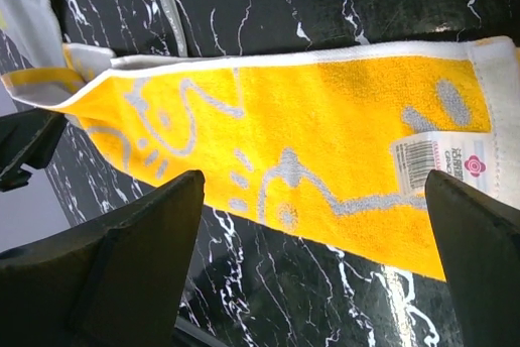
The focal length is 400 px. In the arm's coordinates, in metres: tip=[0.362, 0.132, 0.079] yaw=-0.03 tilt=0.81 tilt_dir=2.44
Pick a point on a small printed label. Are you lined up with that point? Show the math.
Small printed label: pixel (463, 154)
Where the gripper would land if lowered straight down: (392, 128)
Gap right in the picture ≈ 0.035 m
Gap up in the picture ≈ -0.004 m
Picture right, in the arm's axes = (cos(yaw), sin(yaw)) = (cos(-0.03), sin(-0.03)) = (1.000, -0.030)
Picture up, in the arm's axes = (-sin(yaw), cos(yaw)) = (0.030, 1.000)
Move = gap right · picture right + gap up · picture up = 0.035 · (1.000, -0.030) + (-0.004) · (0.030, 1.000) = (0.035, -0.005) m
Goal = tip + move = (0.362, 0.132) + (0.035, -0.005) = (0.397, 0.127) m
Length of the move = √(0.035² + (-0.005)²) = 0.035 m
Lined up (within 0.02 m)? 0.035 ≥ 0.02, so no
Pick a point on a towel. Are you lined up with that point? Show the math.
Towel: pixel (290, 134)
Where the gripper would land if lowered straight down: (392, 128)
Gap right in the picture ≈ -0.068 m
Gap up in the picture ≈ -0.023 m
Picture right, in the arm's axes = (cos(yaw), sin(yaw)) = (cos(-0.03), sin(-0.03)) = (1.000, -0.030)
Picture up, in the arm's axes = (-sin(yaw), cos(yaw)) = (0.030, 1.000)
Move = gap right · picture right + gap up · picture up = -0.068 · (1.000, -0.030) + (-0.023) · (0.030, 1.000) = (-0.069, -0.021) m
Goal = tip + move = (0.362, 0.132) + (-0.069, -0.021) = (0.293, 0.111) m
Length of the move = √((-0.069)² + (-0.021)²) = 0.072 m
Lined up (within 0.02 m)? 0.072 ≥ 0.02, so no
